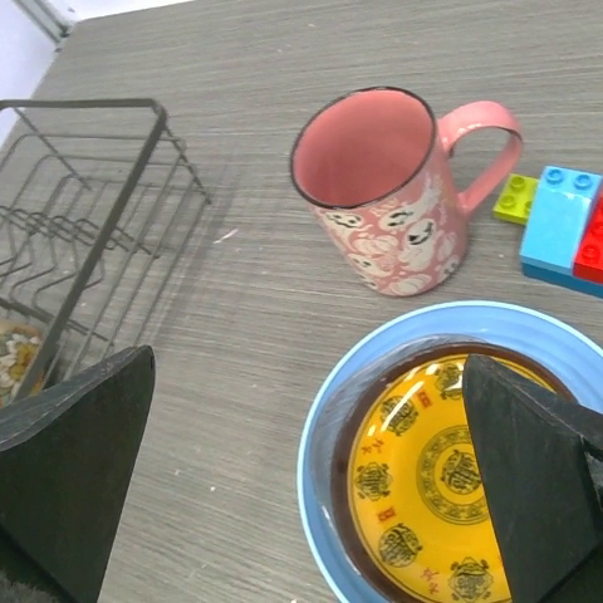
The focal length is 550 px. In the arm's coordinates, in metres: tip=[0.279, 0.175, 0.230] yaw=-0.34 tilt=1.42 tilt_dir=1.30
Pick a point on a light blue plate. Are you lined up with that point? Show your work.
Light blue plate: pixel (509, 325)
Where the gripper would land if lowered vertically: (451, 492)
Error right in the picture ≈ 0.047 m
Error up in the picture ≈ 0.090 m
Picture right, in the arm's axes = (cos(yaw), sin(yaw)) = (cos(-0.34), sin(-0.34)) = (0.943, -0.333)
Picture up, in the arm's axes = (-sin(yaw), cos(yaw)) = (0.333, 0.943)
Move = error right × picture right + error up × picture up = 0.047 × (0.943, -0.333) + 0.090 × (0.333, 0.943) = (0.074, 0.069) m
Goal = tip + move = (0.279, 0.175) + (0.074, 0.069) = (0.353, 0.244) m
Distance to move = √(0.074² + 0.069²) = 0.101 m
Lined up (within 0.02 m)? 0.101 ≥ 0.02, so no
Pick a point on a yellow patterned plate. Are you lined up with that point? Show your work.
Yellow patterned plate: pixel (416, 526)
Where the gripper would land if lowered vertically: (451, 492)
Error right in the picture ≈ -0.023 m
Error up in the picture ≈ -0.017 m
Picture right, in the arm's axes = (cos(yaw), sin(yaw)) = (cos(-0.34), sin(-0.34)) = (0.943, -0.333)
Picture up, in the arm's axes = (-sin(yaw), cos(yaw)) = (0.333, 0.943)
Move = error right × picture right + error up × picture up = -0.023 × (0.943, -0.333) + (-0.017) × (0.333, 0.943) = (-0.027, -0.008) m
Goal = tip + move = (0.279, 0.175) + (-0.027, -0.008) = (0.252, 0.167) m
Distance to move = √((-0.027)² + (-0.008)²) = 0.028 m
Lined up (within 0.02 m)? 0.028 ≥ 0.02, so no
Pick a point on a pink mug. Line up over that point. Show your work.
Pink mug: pixel (372, 147)
Where the gripper would land if lowered vertically: (451, 492)
Error right in the picture ≈ -0.011 m
Error up in the picture ≈ 0.202 m
Picture right, in the arm's axes = (cos(yaw), sin(yaw)) = (cos(-0.34), sin(-0.34)) = (0.943, -0.333)
Picture up, in the arm's axes = (-sin(yaw), cos(yaw)) = (0.333, 0.943)
Move = error right × picture right + error up × picture up = -0.011 × (0.943, -0.333) + 0.202 × (0.333, 0.943) = (0.057, 0.194) m
Goal = tip + move = (0.279, 0.175) + (0.057, 0.194) = (0.336, 0.369) m
Distance to move = √(0.057² + 0.194²) = 0.202 m
Already lined up (within 0.02 m)? 0.202 ≥ 0.02, so no
